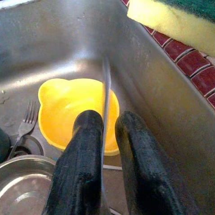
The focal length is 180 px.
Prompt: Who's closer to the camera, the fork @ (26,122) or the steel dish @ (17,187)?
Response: steel dish

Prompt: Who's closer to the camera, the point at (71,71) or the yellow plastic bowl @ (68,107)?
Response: yellow plastic bowl @ (68,107)

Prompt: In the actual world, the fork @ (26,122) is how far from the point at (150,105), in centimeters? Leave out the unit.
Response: 19.5

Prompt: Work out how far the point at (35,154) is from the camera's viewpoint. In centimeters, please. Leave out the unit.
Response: 26.0

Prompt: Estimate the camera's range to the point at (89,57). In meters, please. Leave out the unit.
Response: 0.310

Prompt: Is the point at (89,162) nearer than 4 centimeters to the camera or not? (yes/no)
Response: no

